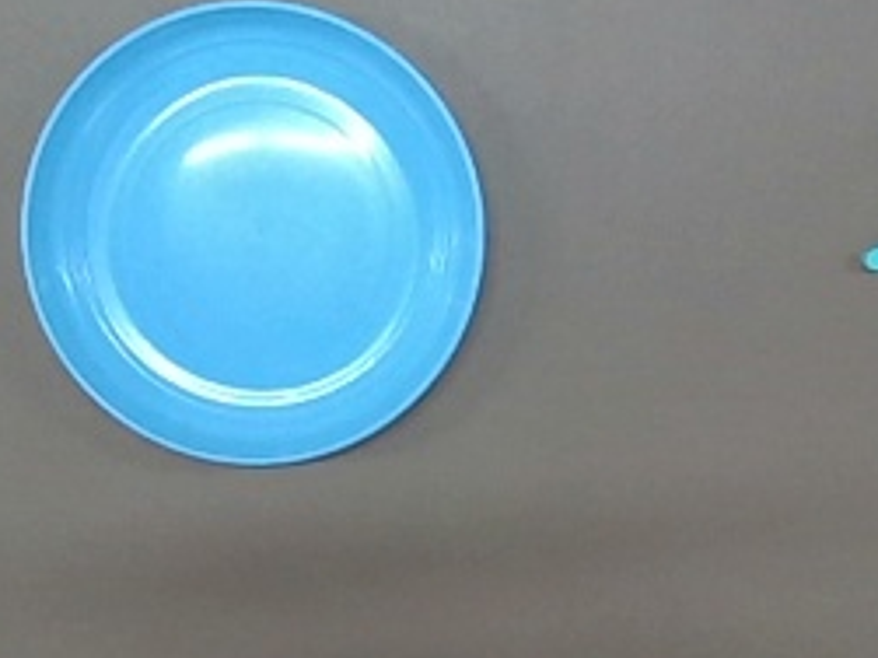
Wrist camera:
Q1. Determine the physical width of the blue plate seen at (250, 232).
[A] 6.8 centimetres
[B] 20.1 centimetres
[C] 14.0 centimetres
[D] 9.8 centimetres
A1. [B] 20.1 centimetres

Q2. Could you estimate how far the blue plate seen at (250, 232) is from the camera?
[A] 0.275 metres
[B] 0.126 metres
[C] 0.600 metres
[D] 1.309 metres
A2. [C] 0.600 metres

